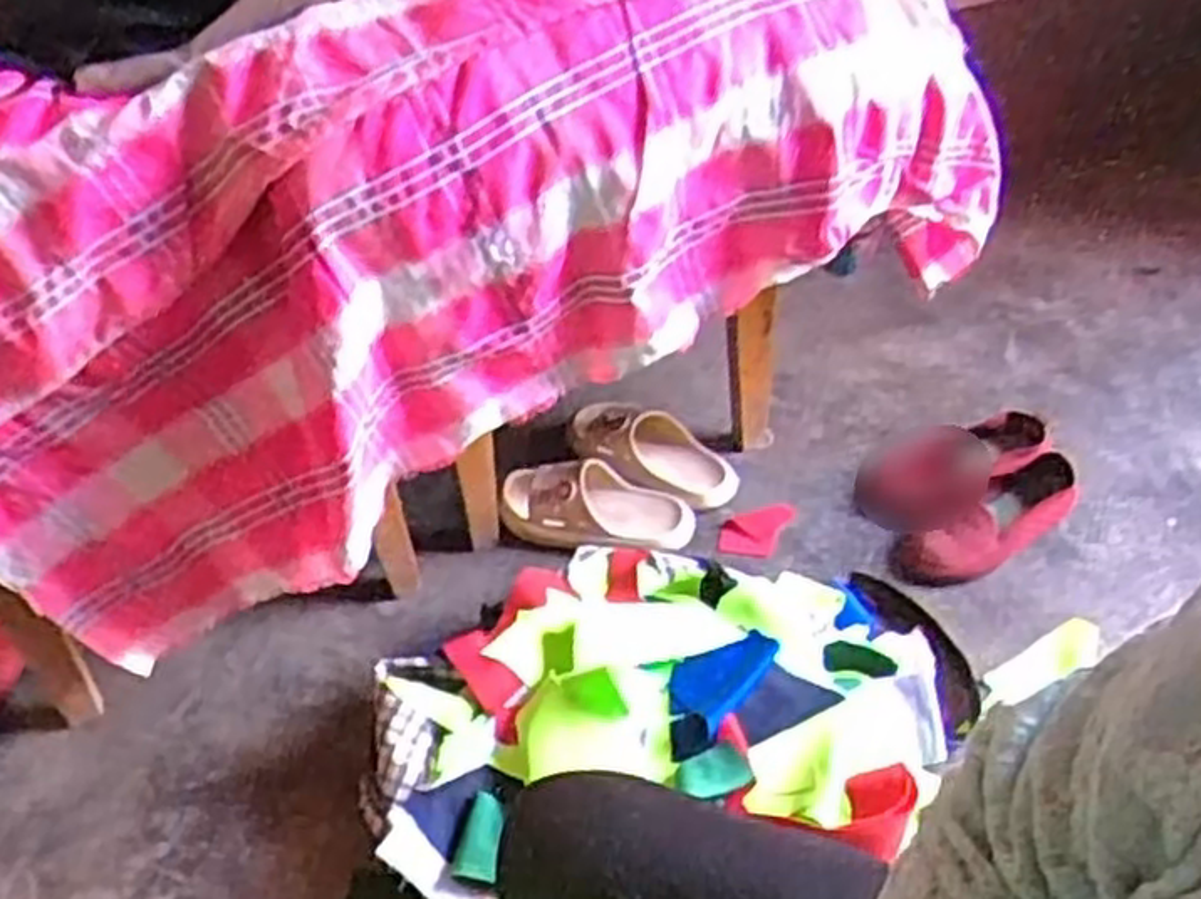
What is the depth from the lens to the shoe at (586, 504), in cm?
131.3
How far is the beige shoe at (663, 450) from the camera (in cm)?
137.5
